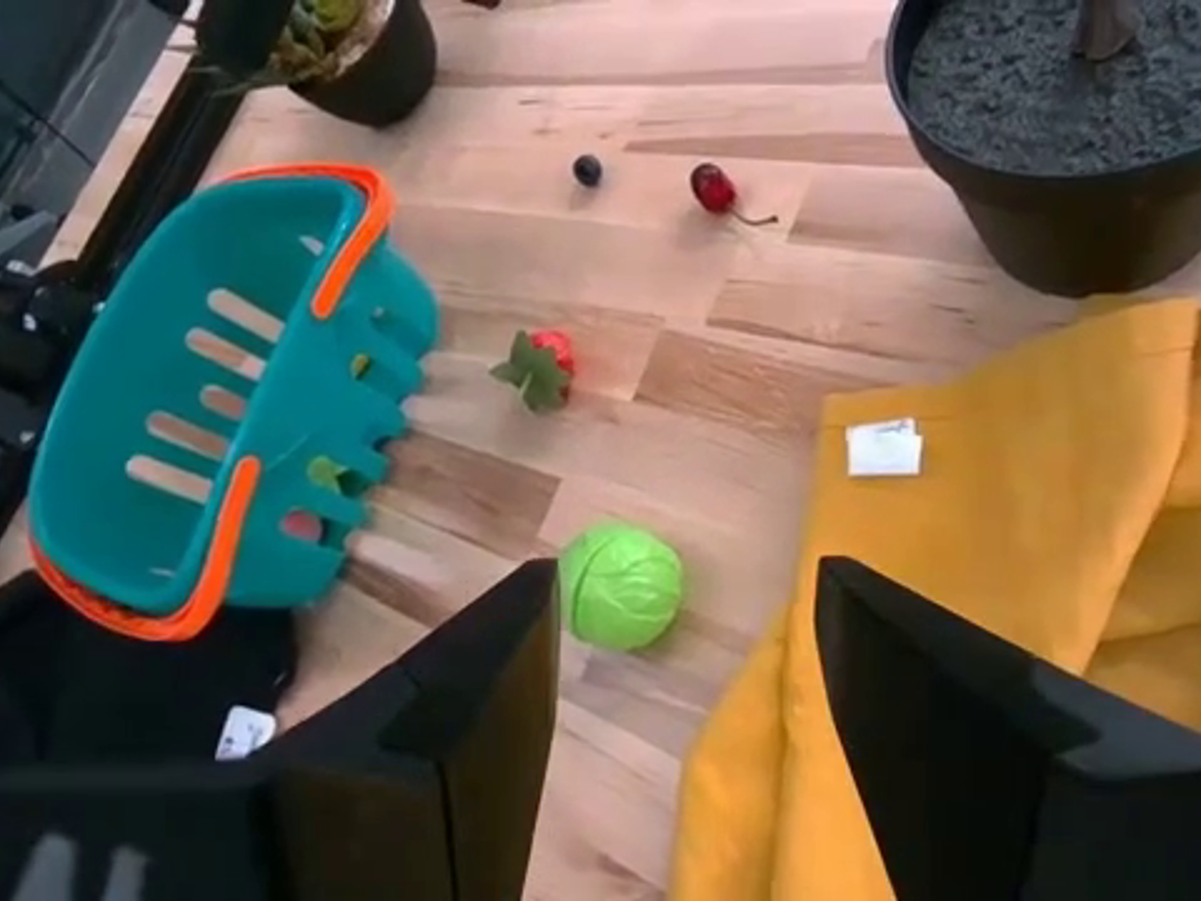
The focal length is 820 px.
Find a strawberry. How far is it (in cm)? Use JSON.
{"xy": [541, 366], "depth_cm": 37.3}
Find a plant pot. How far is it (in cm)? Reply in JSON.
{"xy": [1092, 234], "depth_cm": 24.8}
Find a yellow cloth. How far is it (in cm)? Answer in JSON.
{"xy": [1169, 446], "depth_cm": 23.6}
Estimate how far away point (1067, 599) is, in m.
0.242
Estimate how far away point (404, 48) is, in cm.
50.8
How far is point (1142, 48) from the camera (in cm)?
23.8
